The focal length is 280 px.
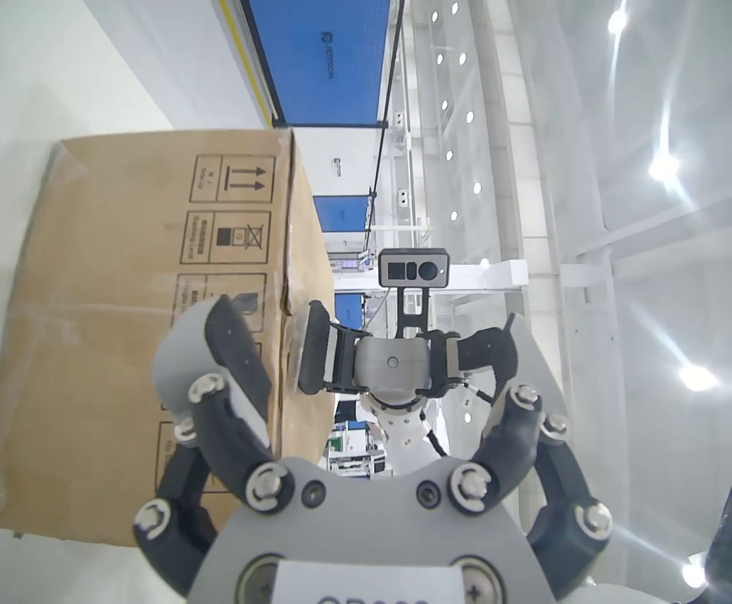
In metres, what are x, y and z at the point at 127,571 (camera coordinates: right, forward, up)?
(-0.207, 0.203, -0.227)

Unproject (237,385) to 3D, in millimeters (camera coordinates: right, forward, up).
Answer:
(-39, 78, -24)

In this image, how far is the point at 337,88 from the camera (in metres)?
2.297

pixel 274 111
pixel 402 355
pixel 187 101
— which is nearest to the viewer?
pixel 402 355

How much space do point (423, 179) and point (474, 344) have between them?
23.714ft

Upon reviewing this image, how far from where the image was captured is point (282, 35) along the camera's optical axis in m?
1.842

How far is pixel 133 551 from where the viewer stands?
0.697 ft

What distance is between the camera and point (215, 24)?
57.06 inches

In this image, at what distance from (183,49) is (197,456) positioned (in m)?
1.886

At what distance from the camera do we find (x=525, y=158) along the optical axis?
4.761 meters

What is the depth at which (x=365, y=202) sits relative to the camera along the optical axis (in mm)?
4134

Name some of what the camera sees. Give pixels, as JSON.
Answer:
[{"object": "box", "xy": [125, 274]}]

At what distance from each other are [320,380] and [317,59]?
270.0 centimetres

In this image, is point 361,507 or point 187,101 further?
point 187,101

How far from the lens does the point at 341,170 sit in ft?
11.104

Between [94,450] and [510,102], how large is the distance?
658.2 cm

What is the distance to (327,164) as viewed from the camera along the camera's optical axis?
10.755 feet

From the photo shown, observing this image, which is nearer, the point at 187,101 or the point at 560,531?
the point at 560,531
